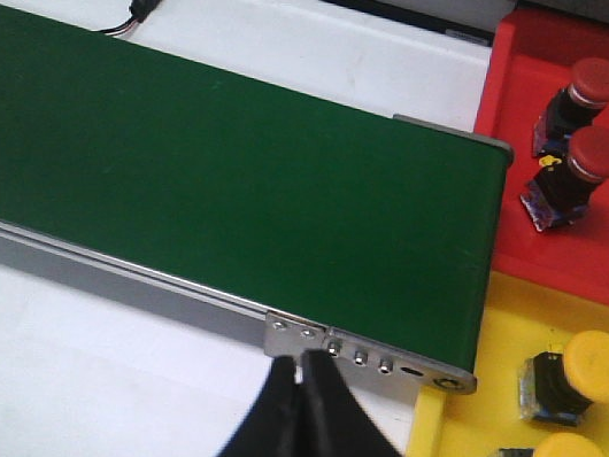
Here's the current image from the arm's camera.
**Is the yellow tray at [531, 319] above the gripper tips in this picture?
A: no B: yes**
B

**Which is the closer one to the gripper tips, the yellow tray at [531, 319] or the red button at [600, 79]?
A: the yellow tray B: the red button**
A

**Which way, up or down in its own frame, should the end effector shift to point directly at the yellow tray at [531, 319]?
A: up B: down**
B

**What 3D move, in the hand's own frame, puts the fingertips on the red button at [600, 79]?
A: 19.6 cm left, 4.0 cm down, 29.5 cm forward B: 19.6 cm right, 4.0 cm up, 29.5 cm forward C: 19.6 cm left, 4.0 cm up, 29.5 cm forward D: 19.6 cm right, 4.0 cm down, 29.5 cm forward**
B

